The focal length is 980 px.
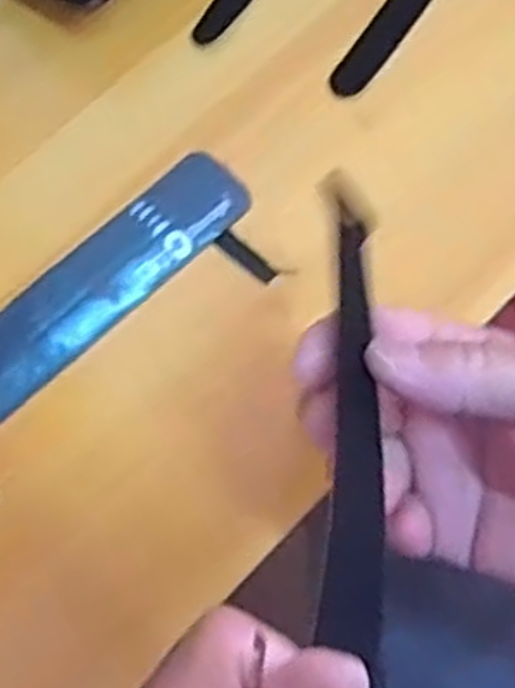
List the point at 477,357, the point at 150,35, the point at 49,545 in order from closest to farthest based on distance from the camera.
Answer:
the point at 477,357 → the point at 49,545 → the point at 150,35

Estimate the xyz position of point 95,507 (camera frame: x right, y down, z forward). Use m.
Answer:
(-0.069, 0.069, 0.428)

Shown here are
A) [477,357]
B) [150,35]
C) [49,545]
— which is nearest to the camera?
[477,357]

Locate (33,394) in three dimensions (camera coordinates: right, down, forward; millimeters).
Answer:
(-98, 21, 434)

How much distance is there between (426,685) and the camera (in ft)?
1.685

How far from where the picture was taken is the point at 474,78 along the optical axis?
0.522 meters

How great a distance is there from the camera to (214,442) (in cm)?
43.3

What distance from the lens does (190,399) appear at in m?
0.435

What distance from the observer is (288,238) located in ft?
1.502

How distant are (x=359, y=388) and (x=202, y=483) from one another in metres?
0.149

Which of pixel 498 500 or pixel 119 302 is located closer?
pixel 498 500

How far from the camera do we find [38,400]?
43.3 cm

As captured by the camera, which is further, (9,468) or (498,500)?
(9,468)

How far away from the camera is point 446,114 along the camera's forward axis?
0.523 metres

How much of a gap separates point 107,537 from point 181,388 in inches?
2.73

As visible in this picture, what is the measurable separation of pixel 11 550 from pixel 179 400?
0.308 feet

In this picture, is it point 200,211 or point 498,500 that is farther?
point 200,211

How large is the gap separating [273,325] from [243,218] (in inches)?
2.22

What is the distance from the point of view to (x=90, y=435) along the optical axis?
1.418ft

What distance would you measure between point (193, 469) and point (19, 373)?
8.9 cm

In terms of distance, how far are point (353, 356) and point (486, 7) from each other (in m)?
0.295

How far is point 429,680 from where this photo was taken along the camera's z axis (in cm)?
51.2

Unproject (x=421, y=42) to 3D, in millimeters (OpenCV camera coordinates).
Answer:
(88, -162, 516)
